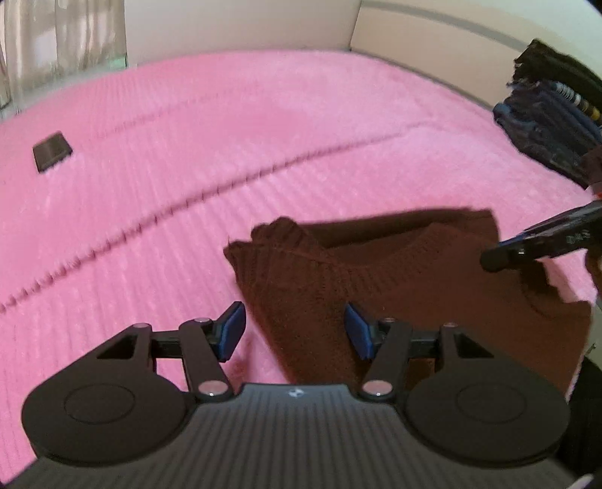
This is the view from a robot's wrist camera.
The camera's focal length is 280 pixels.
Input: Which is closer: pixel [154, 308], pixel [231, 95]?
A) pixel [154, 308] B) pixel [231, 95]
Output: A
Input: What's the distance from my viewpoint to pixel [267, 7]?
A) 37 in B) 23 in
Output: A
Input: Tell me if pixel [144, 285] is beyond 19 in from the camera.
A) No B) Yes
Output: A
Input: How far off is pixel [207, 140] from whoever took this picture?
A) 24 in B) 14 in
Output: B
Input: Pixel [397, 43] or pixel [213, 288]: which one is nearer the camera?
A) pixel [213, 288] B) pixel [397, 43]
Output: A
